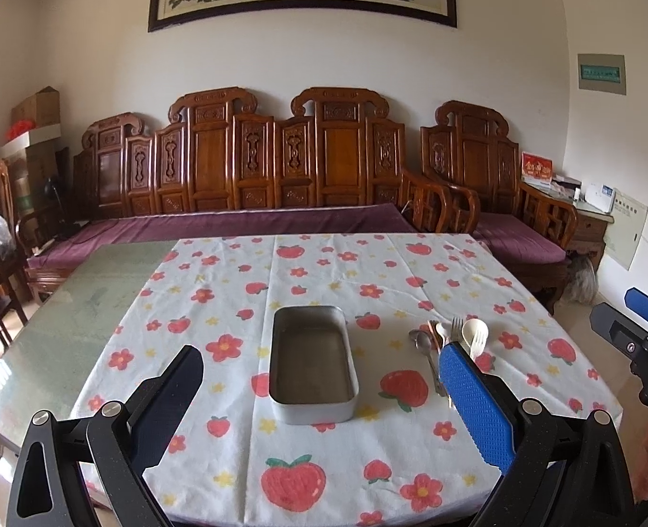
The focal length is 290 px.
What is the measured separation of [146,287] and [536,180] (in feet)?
6.964

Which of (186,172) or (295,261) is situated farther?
(186,172)

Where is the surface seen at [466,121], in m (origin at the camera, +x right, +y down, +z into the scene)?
(0.830, -0.826, 1.408)

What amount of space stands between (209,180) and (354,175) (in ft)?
2.553

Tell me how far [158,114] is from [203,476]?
175.2 centimetres

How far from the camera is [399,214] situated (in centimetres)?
140.1

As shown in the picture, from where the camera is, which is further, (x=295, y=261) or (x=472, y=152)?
(x=472, y=152)

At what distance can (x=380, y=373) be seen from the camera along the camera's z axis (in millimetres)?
448

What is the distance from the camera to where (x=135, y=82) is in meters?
1.223

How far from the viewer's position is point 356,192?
4.953ft

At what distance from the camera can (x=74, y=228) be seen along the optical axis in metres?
1.274

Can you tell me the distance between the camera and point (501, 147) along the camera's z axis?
4.769ft

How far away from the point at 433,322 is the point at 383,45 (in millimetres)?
1491

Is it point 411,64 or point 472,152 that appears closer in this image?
point 411,64

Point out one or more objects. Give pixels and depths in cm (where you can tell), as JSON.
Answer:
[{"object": "counter", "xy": [60, 345]}, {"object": "empty rectangular metal tin", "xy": [312, 363], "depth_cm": 46.6}]

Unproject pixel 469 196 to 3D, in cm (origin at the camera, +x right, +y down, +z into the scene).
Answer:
(56.5, -26.0, 102.0)

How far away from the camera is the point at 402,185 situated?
4.832 ft

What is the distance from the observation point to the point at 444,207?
997 millimetres
